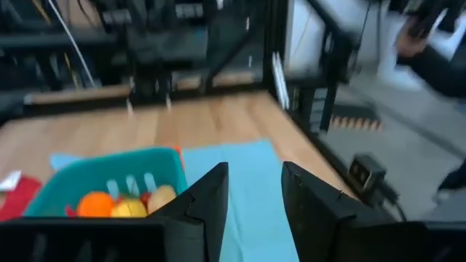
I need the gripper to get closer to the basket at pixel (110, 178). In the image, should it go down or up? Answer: Down
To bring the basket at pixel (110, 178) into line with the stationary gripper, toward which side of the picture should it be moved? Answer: Right
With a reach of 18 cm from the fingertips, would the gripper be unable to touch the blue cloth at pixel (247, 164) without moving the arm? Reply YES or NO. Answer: YES
